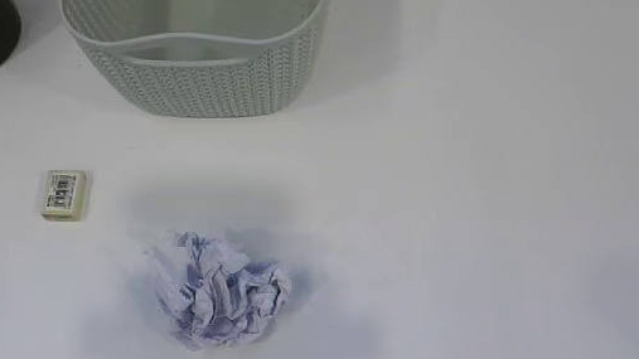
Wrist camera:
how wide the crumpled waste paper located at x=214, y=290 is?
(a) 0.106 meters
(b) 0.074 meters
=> (b)
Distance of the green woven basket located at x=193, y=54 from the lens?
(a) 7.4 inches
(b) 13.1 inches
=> (b)
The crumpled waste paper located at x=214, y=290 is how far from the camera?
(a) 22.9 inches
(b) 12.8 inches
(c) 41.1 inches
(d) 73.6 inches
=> (b)
